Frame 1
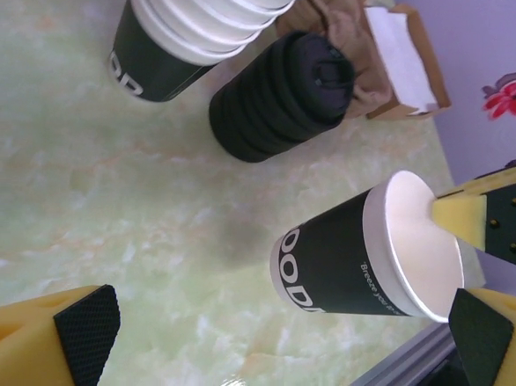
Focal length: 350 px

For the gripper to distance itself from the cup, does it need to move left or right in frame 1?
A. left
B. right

A

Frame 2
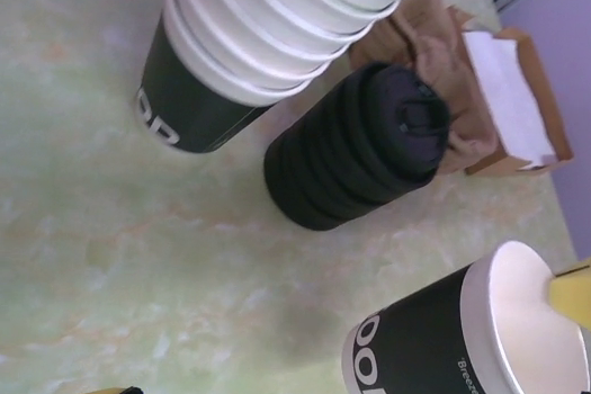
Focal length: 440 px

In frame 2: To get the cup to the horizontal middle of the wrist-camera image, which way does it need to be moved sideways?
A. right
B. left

B

